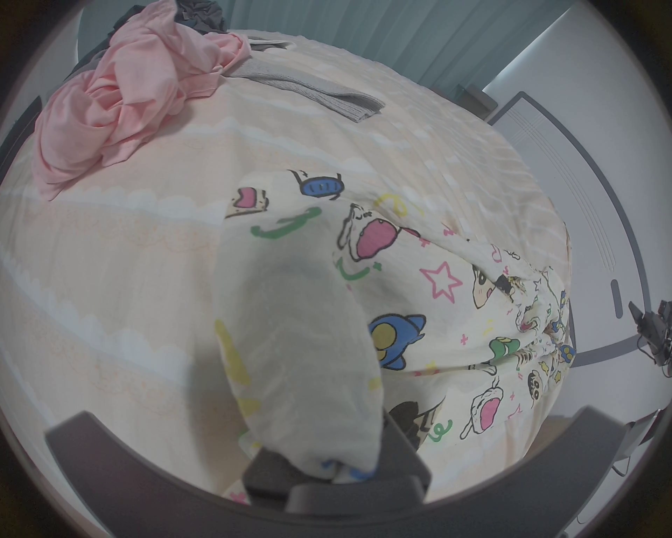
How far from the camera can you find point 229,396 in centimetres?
6.2

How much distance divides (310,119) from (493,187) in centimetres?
42.7

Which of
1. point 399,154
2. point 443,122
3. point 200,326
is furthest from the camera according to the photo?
point 443,122

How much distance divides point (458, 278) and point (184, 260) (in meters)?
0.176

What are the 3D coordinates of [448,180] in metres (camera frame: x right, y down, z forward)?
(0.149, -0.116, 0.200)

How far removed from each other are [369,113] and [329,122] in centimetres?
8.8

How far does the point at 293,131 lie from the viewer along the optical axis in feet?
0.429

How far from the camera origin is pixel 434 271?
0.384ft

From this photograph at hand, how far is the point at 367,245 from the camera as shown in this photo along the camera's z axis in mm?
112

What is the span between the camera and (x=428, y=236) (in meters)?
0.124

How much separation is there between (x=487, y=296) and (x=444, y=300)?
65mm

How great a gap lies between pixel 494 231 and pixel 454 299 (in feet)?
0.653

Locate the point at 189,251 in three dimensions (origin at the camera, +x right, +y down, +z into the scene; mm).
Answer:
(-73, -9, 76)

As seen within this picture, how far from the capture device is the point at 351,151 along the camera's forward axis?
0.475 feet

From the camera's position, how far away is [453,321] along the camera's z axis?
0.389 ft

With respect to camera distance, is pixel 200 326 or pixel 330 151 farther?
pixel 330 151

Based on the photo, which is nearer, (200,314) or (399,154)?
(200,314)

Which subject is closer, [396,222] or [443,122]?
[396,222]

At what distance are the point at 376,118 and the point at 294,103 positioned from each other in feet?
0.361

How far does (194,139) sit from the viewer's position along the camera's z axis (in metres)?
0.097

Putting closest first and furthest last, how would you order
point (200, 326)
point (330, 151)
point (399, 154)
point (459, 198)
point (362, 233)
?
1. point (200, 326)
2. point (362, 233)
3. point (330, 151)
4. point (399, 154)
5. point (459, 198)

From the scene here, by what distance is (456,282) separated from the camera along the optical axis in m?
0.121

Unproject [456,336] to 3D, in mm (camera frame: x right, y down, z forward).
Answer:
(97, 54, 123)
